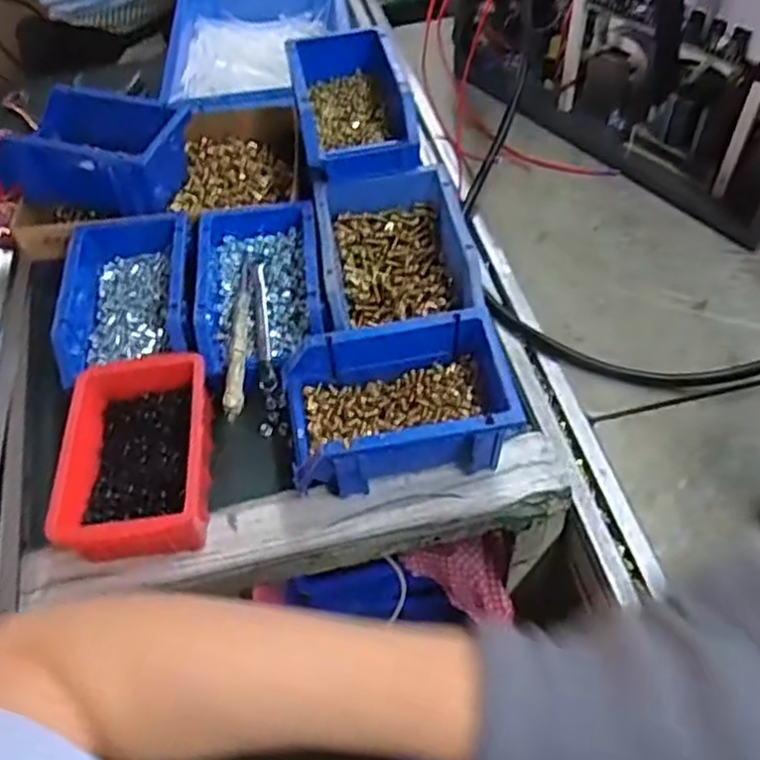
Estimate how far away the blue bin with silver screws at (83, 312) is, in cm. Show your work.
Opposite edges: (73, 231), (73, 386)
True size ≈ 13.2 cm
Size in the image = 386 − 231 = 155 px
Focal length ≈ 690 px
Distance from the camera = focal length × true size / size in the image = 690 × 13.2 / 155 = 58.8 cm
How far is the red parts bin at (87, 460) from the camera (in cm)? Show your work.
Opposite edges: (127, 361), (127, 557)
True size ≈ 14.4 cm
Size in the image = 557 − 361 = 196 px
Distance from the camera = focal length × true size / size in the image = 690 × 14.4 / 196 = 50.7 cm
